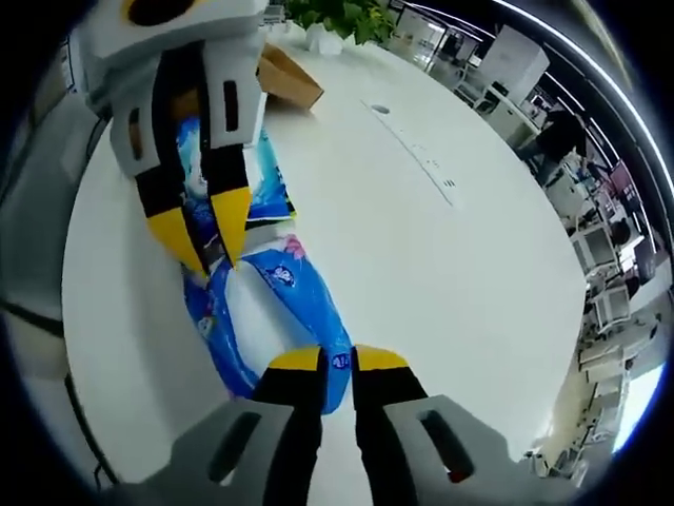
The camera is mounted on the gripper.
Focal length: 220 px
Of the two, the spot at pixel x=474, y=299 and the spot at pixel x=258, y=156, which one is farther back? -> The spot at pixel x=474, y=299
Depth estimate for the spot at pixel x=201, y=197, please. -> About 0.169 m
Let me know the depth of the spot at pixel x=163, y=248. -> About 0.172 m
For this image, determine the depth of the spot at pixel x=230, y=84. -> About 0.073 m
